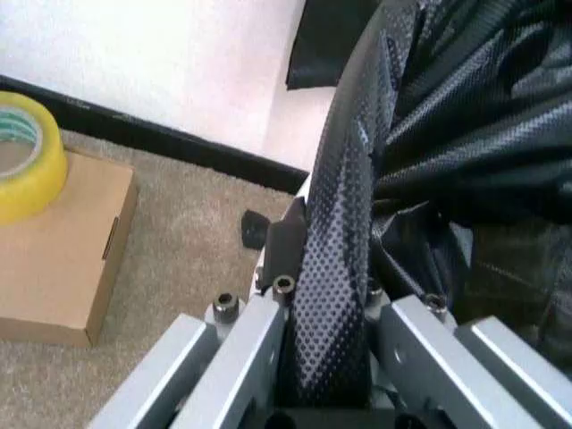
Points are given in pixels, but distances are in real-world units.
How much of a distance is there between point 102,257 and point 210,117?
226mm

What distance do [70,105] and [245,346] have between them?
521mm

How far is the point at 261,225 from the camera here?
0.529 metres

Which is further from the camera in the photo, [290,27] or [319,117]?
[319,117]

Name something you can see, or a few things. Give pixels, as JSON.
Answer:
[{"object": "garbage bag", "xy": [465, 134]}]

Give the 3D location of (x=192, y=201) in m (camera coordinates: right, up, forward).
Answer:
(-0.157, 0.019, 0.500)

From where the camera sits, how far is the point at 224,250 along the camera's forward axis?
486 mm

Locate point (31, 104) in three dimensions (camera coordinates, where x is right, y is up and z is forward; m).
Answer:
(-0.317, 0.106, 0.361)

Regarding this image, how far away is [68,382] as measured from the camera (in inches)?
13.32

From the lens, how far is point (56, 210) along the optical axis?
36.1 cm

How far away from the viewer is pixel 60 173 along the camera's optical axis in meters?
0.366

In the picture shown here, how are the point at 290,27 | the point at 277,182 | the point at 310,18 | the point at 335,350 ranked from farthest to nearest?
the point at 277,182
the point at 290,27
the point at 310,18
the point at 335,350

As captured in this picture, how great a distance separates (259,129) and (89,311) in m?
0.312

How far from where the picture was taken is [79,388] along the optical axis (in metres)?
0.340

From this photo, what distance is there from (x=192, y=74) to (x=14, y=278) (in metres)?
0.285

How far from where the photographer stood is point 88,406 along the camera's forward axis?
0.336 m

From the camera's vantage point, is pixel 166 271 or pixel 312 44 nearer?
pixel 312 44

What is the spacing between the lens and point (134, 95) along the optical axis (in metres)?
0.445
